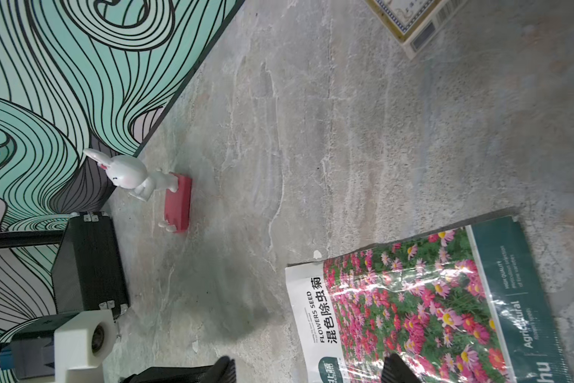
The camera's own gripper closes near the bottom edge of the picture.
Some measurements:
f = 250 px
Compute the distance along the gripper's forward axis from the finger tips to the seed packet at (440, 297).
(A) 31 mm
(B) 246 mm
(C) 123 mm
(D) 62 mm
D
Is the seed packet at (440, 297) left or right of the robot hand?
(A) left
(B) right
B
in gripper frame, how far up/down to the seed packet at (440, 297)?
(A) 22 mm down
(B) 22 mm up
A
